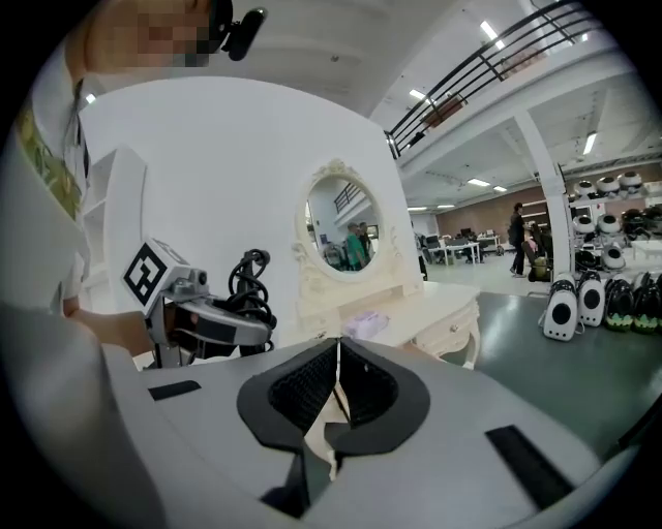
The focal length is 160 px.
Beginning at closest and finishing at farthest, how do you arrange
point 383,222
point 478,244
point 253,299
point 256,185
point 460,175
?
1. point 253,299
2. point 256,185
3. point 383,222
4. point 460,175
5. point 478,244

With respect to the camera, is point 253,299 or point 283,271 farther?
point 283,271

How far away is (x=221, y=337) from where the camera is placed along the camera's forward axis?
0.433 ft

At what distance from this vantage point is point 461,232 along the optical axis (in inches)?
203.34

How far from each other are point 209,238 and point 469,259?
6.837m

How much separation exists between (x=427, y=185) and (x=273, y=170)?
15.382 ft

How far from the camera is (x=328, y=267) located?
0.805 metres

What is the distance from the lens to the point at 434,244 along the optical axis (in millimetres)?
5291

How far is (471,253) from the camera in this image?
460.6 cm

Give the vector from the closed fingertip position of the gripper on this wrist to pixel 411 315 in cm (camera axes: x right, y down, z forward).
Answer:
(32.9, 17.2, 50.6)

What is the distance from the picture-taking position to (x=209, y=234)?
2.023 feet

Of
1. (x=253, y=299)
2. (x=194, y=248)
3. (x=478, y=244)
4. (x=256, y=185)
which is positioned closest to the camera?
(x=253, y=299)

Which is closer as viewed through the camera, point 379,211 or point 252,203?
point 252,203

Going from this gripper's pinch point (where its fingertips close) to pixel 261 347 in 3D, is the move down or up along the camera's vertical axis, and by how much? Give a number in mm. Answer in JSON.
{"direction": "down", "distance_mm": 49}

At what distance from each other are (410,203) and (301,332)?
596.6 centimetres

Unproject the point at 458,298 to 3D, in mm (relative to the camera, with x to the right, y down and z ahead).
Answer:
(595, 170, 633)

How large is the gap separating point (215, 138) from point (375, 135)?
111.0 centimetres

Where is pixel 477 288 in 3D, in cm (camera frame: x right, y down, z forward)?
(74.7, 13.6, 65.2)

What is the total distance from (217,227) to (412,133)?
4313 mm

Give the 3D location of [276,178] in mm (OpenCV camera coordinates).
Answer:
(-314, -452, 742)

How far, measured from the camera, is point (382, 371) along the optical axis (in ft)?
0.202

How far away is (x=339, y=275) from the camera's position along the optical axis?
2.712ft

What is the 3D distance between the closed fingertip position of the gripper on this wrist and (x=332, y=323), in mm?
623

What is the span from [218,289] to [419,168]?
377.8 cm

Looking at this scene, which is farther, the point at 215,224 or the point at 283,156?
the point at 283,156

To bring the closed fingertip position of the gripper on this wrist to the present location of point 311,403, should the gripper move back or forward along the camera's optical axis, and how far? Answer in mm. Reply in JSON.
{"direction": "back", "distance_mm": 39}

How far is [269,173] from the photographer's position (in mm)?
729
